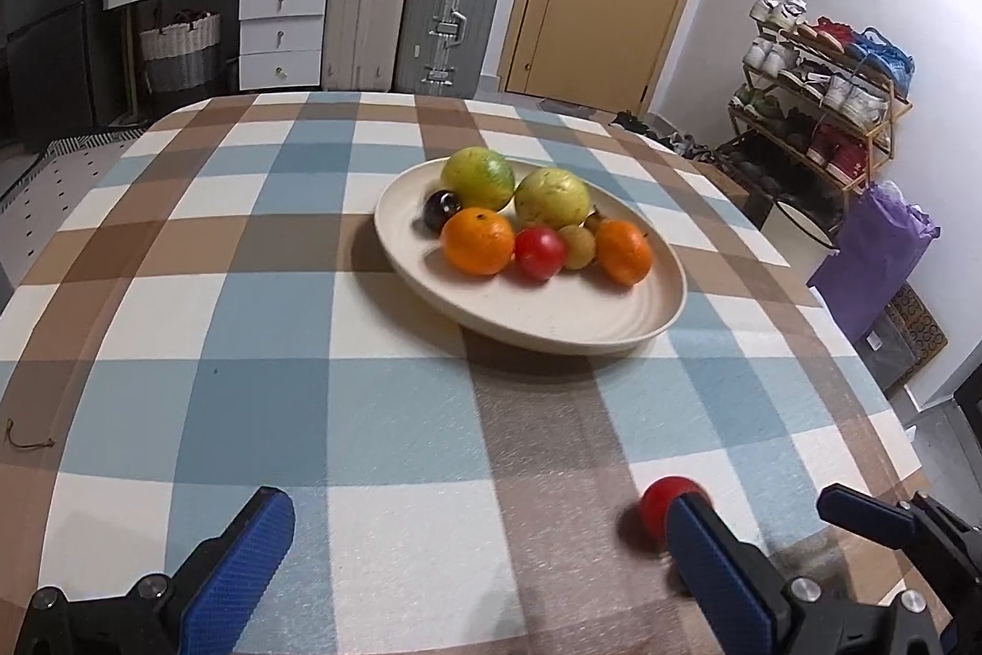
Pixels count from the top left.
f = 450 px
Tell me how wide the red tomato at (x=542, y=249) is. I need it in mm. Around 30 millimeters.
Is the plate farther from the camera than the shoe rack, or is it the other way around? The shoe rack.
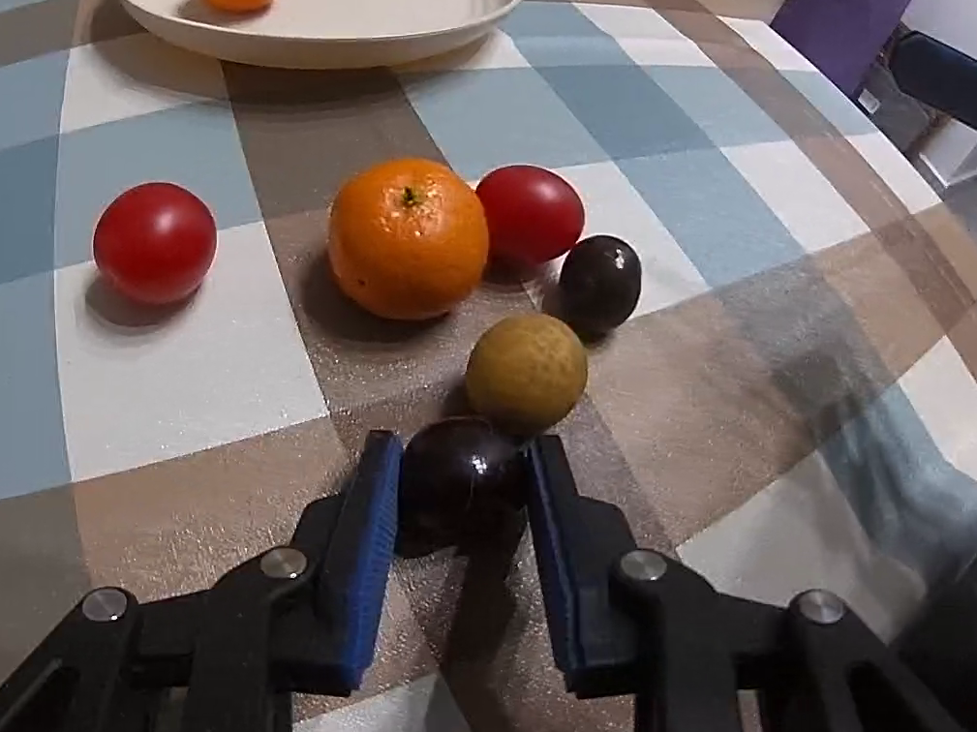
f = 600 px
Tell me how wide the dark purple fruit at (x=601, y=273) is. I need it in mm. Around 23 millimeters.
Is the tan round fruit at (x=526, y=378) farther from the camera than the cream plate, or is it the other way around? The cream plate.
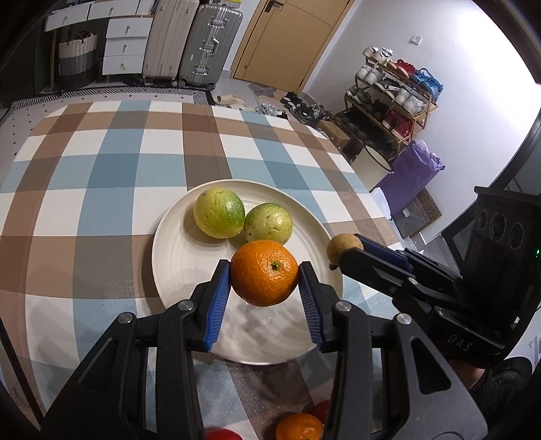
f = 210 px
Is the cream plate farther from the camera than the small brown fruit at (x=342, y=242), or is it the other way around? The cream plate.
